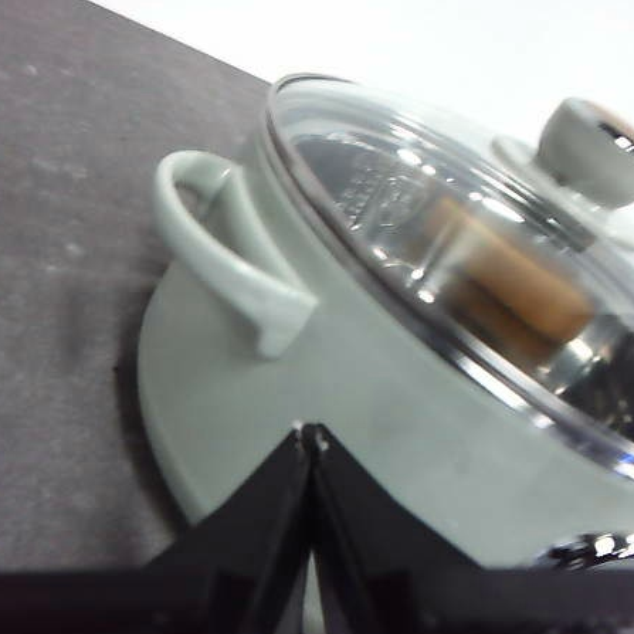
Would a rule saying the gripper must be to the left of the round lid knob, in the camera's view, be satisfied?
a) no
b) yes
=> b
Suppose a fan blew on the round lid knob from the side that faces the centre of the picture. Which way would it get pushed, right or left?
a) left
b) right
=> b
